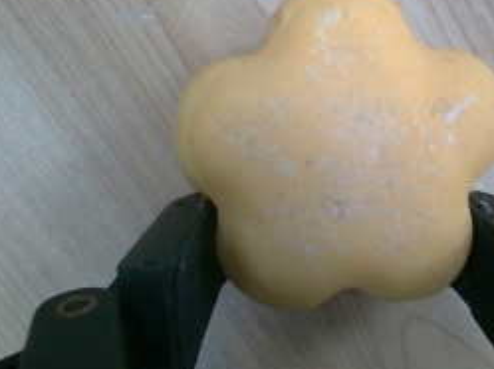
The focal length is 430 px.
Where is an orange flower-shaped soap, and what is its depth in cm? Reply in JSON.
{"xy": [340, 131], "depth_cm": 7.1}
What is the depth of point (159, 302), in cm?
6.5
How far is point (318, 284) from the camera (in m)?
0.08
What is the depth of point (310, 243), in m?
0.07
